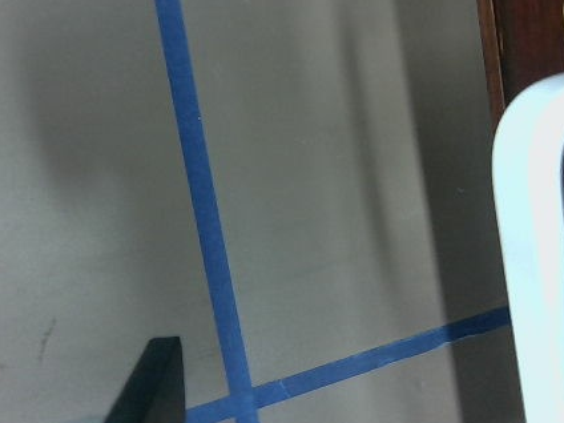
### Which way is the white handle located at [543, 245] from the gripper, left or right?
Right

